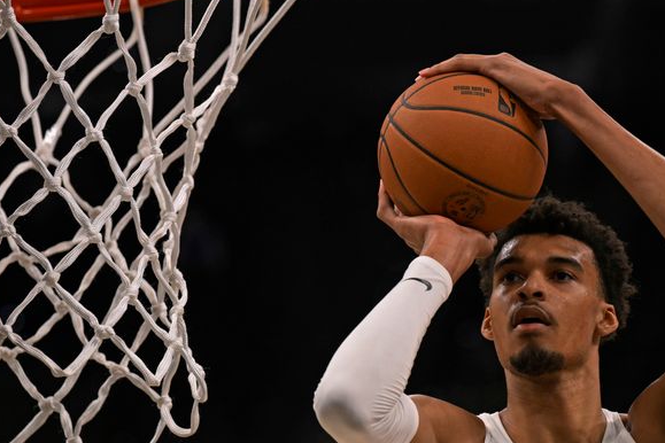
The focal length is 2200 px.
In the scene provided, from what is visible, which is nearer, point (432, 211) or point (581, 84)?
point (432, 211)

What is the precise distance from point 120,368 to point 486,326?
1.18 meters

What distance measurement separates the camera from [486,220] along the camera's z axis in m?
4.50

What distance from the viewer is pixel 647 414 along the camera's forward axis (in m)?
5.03

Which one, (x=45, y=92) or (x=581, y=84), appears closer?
(x=45, y=92)

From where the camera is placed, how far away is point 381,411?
4.00 meters

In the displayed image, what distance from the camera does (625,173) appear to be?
4.59 meters

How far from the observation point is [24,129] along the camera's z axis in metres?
13.3

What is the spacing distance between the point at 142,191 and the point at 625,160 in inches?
48.7

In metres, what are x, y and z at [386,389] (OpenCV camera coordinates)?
(0.10, 0.30, 3.99)

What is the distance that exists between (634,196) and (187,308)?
1049 centimetres

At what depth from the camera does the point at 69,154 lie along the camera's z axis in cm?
473

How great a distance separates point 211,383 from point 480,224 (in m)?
10.2

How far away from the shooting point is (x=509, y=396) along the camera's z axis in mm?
5227

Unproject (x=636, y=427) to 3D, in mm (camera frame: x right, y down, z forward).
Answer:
(696, 472, 5037)

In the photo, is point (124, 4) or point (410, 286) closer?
point (410, 286)

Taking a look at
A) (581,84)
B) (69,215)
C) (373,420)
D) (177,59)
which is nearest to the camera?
(373,420)

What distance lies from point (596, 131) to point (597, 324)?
762 mm

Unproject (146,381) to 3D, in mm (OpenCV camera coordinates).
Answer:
(-391, 337, 4638)

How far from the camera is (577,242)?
5.35 m

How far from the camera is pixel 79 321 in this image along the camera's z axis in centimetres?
567

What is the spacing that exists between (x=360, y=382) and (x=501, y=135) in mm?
757

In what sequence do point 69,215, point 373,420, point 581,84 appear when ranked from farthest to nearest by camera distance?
1. point 581,84
2. point 69,215
3. point 373,420
